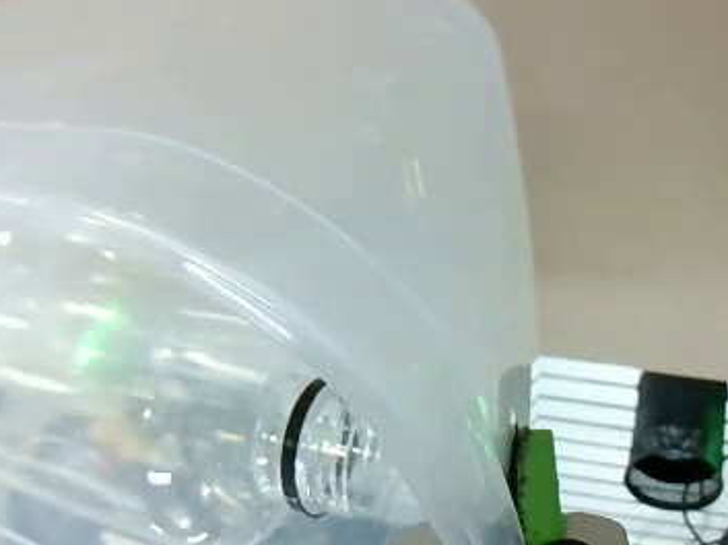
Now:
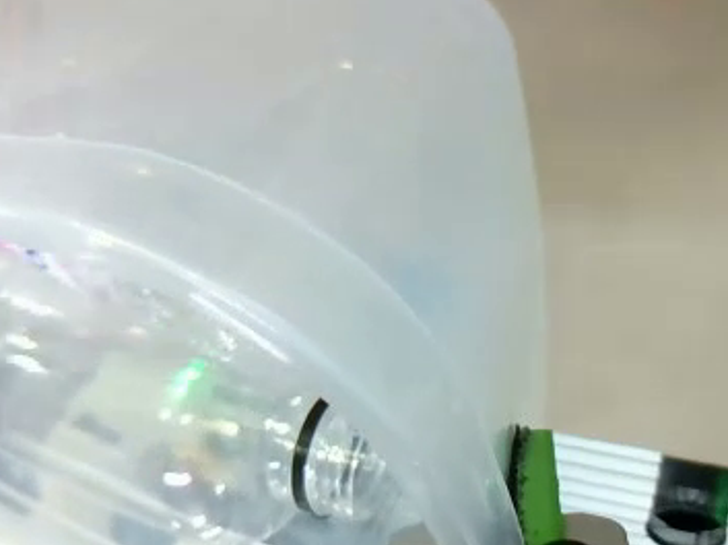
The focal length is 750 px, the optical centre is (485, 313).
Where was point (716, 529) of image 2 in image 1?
[707, 480]
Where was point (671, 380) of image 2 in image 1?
[653, 261]
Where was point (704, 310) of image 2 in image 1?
[693, 154]
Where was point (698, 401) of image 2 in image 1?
[688, 289]
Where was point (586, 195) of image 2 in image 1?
out of view
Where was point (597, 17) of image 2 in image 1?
out of view
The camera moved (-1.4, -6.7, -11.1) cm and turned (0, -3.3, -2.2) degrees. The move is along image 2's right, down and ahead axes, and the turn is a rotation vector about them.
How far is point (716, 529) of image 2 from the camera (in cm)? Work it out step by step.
In image 1: (707, 480)
Lens distortion: too large to triangulate
Estimated depth ≈ 67.4 cm
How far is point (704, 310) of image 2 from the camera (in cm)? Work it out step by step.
In image 1: (693, 154)
Lens distortion: too large to triangulate
Estimated depth ≈ 43.6 cm
